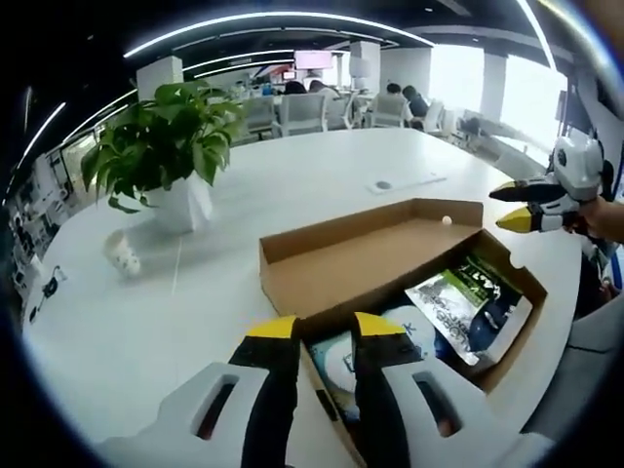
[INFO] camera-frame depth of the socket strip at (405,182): 53 cm
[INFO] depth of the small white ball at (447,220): 31 cm
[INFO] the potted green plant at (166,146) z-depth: 25 cm
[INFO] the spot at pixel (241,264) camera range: 32 cm
